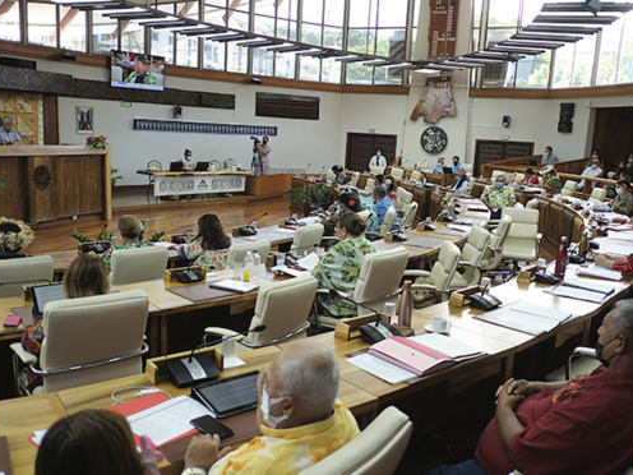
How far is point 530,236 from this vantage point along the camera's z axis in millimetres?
7283

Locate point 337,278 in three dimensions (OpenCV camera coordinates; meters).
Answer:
(0.16, 0.32, 4.33)

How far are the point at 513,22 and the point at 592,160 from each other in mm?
5711

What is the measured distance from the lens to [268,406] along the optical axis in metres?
1.64

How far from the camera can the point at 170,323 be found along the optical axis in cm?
422

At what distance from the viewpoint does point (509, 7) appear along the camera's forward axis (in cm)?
1752

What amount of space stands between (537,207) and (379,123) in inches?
388

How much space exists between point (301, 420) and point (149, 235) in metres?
8.67

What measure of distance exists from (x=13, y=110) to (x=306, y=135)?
9264 millimetres

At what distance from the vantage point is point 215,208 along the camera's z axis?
43.7 feet

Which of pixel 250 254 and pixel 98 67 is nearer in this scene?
pixel 250 254

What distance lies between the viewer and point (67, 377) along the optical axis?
113 inches

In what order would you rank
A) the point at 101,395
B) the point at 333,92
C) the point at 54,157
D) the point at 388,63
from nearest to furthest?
the point at 101,395, the point at 54,157, the point at 388,63, the point at 333,92

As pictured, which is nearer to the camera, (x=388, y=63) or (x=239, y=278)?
(x=239, y=278)

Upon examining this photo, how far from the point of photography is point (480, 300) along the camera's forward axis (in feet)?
11.6

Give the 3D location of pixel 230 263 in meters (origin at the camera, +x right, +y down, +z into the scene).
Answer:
(-0.74, 0.23, 4.92)

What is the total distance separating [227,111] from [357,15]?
5.70 metres

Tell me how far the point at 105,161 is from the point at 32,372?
8.28 m

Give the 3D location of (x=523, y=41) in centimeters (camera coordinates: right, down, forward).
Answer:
(462, -436, 1255)

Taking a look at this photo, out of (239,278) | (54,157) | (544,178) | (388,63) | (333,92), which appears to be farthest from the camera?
(333,92)

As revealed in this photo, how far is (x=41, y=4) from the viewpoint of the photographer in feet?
42.8

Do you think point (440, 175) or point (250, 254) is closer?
point (250, 254)

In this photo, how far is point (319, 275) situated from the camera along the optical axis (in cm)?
431
